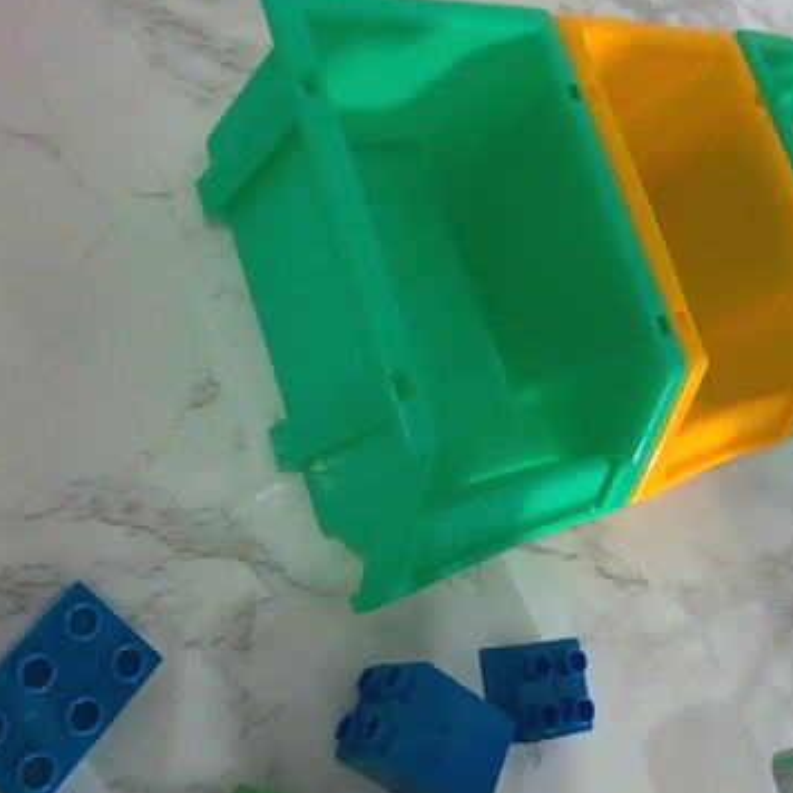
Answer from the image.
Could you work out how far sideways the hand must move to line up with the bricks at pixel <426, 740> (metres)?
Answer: 0.011 m to the right.
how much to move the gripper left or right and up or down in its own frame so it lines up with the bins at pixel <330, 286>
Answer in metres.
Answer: 0.018 m to the left, 0.035 m down.
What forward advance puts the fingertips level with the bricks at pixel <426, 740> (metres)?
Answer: Approx. 0.098 m.
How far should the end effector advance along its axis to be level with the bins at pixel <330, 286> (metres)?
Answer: Approx. 0.167 m.
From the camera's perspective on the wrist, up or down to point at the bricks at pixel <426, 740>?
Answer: Down.
